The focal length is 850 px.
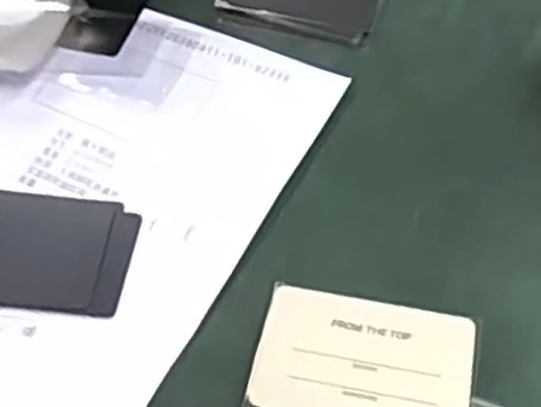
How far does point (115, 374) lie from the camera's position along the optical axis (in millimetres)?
369

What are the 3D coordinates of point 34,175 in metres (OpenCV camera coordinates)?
(-0.117, -0.014, 0.428)

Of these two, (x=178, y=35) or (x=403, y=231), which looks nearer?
(x=403, y=231)

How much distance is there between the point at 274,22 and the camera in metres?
0.472

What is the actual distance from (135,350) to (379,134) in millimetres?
155

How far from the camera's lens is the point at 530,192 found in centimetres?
39.9

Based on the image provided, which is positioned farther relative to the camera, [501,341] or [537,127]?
[537,127]

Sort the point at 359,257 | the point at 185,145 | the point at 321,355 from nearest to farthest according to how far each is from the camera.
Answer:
the point at 321,355
the point at 359,257
the point at 185,145

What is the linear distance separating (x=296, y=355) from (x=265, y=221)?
0.249 ft

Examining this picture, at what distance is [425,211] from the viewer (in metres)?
0.397

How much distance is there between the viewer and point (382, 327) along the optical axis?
354 millimetres

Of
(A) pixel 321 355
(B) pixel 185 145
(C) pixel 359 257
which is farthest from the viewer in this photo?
(B) pixel 185 145

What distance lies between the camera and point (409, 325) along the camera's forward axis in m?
0.355

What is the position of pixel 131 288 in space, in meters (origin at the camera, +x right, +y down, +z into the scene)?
(-0.063, 0.038, 0.390)

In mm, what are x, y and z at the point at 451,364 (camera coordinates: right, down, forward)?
(73, 65, 345)

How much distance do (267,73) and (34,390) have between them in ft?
0.641

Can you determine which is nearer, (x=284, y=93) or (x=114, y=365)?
(x=114, y=365)

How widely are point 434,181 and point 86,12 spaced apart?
0.227 m

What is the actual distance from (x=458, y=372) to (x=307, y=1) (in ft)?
0.773

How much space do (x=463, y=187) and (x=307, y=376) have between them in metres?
0.123

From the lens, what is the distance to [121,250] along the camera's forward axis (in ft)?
1.311

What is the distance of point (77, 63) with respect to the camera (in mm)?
466

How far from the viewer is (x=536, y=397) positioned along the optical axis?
35.2 centimetres
